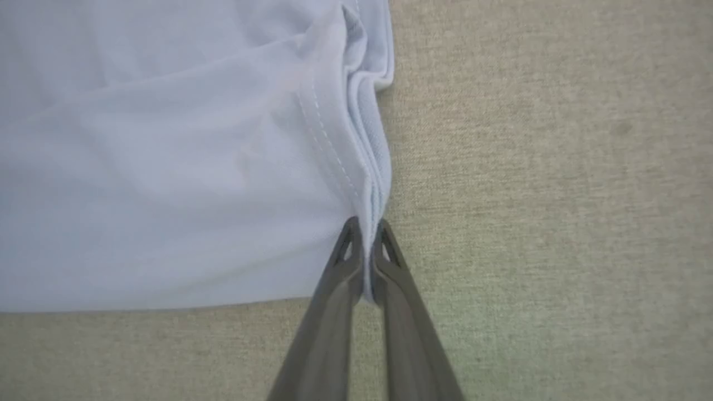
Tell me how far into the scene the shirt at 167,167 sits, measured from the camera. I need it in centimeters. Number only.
12.2
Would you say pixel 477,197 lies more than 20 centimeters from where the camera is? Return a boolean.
false
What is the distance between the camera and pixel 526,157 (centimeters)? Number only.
10.7
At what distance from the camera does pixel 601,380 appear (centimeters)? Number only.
10.1
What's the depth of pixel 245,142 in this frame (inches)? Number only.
4.7
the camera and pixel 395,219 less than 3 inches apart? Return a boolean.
false
